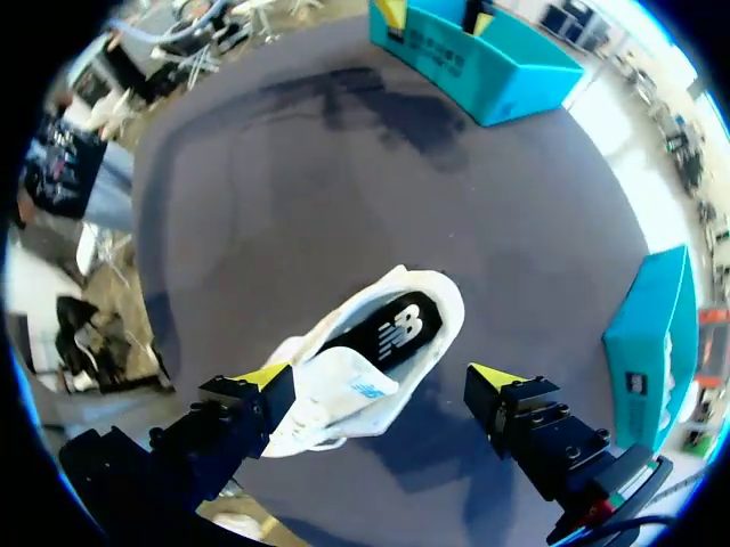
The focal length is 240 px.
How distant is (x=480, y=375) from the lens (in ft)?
0.301

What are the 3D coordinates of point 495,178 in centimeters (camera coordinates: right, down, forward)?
(16.5, -14.7, 29.7)

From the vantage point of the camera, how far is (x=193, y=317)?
10.33 inches

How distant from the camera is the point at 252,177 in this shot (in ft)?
0.952

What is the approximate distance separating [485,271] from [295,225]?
24.3cm

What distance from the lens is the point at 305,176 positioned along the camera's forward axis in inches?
11.43

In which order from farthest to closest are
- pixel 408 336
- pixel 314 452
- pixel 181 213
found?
pixel 181 213
pixel 314 452
pixel 408 336

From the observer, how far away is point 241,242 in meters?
0.278

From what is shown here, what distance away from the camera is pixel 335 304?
0.271m

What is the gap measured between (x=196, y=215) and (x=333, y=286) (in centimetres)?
25.4

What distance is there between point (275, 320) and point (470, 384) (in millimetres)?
237

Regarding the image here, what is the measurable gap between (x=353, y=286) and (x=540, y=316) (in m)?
0.253

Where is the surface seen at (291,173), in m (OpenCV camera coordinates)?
(-0.123, -0.146, 0.291)

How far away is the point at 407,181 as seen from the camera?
291 mm

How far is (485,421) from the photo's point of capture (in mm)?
80

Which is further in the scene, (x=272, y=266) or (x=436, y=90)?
(x=436, y=90)

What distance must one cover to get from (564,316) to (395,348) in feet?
0.857

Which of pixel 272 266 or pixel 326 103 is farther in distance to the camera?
pixel 326 103

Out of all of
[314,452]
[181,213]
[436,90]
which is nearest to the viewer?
[314,452]

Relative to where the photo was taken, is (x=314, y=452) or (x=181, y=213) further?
(x=181, y=213)

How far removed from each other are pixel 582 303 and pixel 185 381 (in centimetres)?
62.4

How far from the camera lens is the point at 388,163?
0.966 ft

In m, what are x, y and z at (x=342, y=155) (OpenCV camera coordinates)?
(-0.052, -0.171, 0.295)
